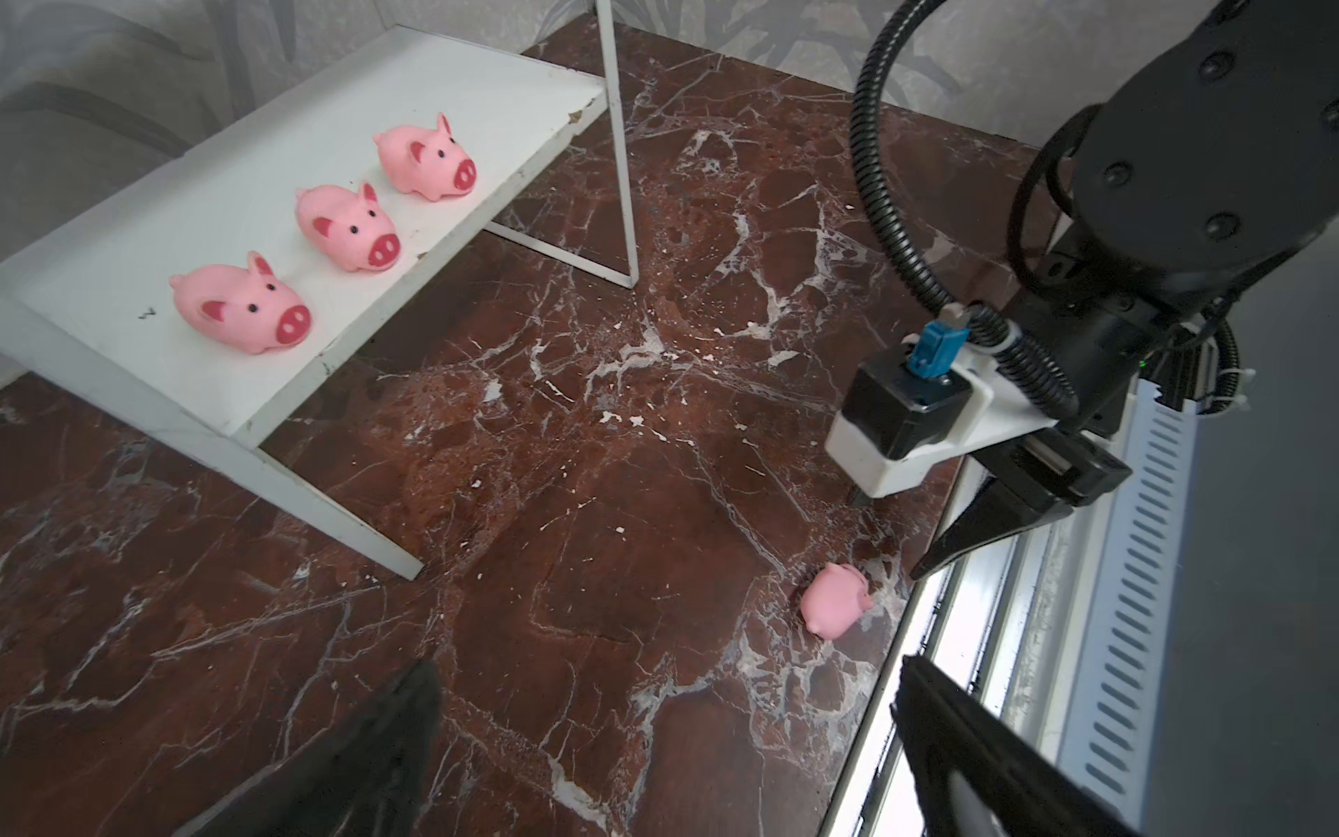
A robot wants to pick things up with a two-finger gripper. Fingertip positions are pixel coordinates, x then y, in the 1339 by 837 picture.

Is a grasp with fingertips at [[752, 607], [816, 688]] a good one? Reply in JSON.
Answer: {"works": false, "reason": "misses"}

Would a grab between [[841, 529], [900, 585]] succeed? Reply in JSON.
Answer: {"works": false, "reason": "misses"}

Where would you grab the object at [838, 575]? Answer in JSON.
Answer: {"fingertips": [[799, 566], [861, 643]]}

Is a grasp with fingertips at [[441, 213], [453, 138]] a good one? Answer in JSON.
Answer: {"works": true}

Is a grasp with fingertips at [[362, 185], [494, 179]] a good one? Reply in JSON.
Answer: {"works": true}

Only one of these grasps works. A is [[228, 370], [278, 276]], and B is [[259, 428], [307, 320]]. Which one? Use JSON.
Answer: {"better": "A", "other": "finger_hits_object"}

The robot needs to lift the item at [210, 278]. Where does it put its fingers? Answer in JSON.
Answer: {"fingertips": [[212, 364], [305, 280]]}

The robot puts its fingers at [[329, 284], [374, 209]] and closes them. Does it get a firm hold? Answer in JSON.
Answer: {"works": true}

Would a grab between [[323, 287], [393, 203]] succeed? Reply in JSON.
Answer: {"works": true}

